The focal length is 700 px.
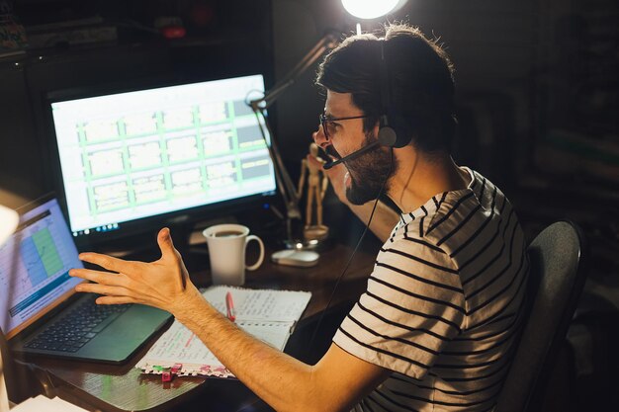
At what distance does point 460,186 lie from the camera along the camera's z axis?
4.10 feet

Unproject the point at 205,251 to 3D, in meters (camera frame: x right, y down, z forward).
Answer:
(-0.27, 0.12, 1.83)

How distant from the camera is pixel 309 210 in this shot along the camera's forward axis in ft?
6.31

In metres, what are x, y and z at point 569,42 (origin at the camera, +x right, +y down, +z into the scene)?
(0.74, -0.46, 1.99)

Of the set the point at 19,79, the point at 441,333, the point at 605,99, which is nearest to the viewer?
the point at 441,333

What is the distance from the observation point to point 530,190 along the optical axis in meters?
2.18

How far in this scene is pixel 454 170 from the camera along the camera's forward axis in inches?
49.9

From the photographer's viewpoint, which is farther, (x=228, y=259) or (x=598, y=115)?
(x=598, y=115)

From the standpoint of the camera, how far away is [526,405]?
1.12 metres

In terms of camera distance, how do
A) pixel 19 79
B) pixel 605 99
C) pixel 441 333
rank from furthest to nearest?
pixel 605 99 → pixel 19 79 → pixel 441 333

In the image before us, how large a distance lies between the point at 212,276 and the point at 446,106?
73 cm

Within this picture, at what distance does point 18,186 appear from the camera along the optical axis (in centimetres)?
166

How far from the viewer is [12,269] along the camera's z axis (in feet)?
4.50

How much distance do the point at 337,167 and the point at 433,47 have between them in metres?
0.50

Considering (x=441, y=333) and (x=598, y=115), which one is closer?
(x=441, y=333)

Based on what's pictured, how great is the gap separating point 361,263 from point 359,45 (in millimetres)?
680

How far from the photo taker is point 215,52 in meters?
2.04

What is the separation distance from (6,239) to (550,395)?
148 centimetres

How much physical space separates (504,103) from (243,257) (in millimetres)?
996

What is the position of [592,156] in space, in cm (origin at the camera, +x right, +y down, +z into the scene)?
(82, -14, 203)

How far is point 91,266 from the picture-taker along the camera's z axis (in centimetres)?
171

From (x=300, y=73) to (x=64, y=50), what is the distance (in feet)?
1.89

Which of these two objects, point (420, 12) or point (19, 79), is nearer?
point (19, 79)
